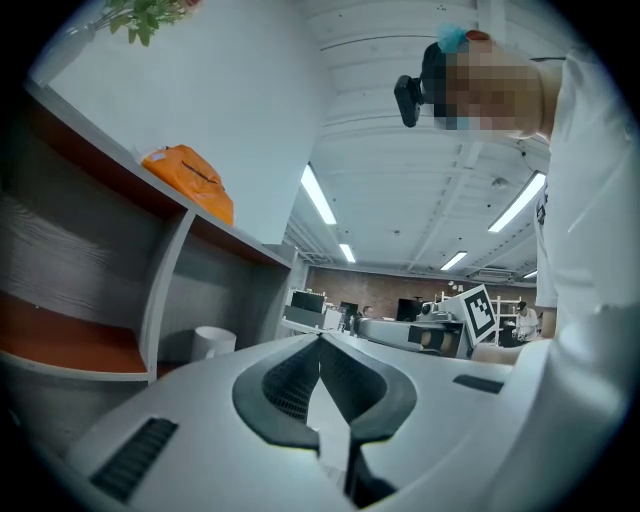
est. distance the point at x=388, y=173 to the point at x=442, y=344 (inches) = 85.4
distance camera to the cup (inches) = 8.2
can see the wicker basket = no
